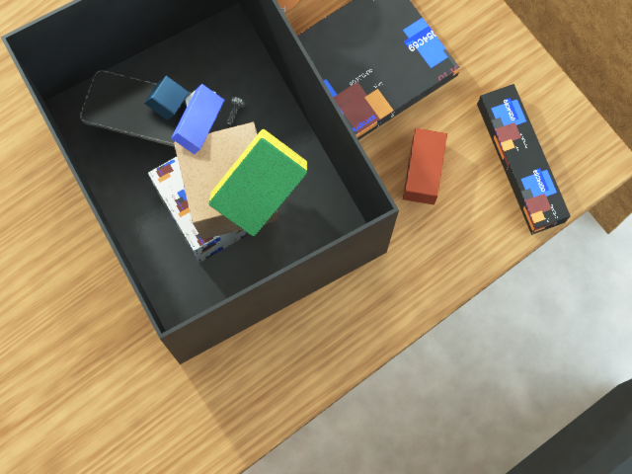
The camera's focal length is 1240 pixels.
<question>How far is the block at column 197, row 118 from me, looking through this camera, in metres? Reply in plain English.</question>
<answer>1.46 meters, roughly.</answer>
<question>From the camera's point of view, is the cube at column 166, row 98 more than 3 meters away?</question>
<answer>No.</answer>
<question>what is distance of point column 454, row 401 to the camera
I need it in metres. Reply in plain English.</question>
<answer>About 2.39 meters.</answer>
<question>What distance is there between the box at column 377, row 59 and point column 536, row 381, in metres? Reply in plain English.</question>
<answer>Close to 0.99 meters.</answer>
